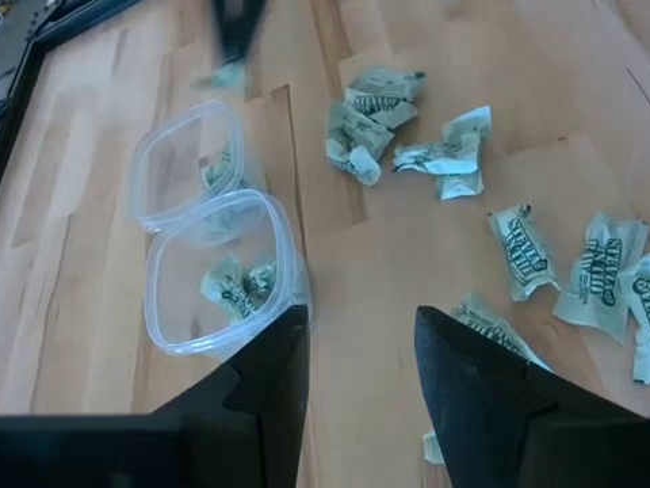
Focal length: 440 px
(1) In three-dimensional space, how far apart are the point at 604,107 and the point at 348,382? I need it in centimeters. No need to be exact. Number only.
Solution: 21
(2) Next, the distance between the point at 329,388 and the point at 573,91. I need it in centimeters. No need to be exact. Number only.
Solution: 22
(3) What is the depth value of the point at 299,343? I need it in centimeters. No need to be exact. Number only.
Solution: 9
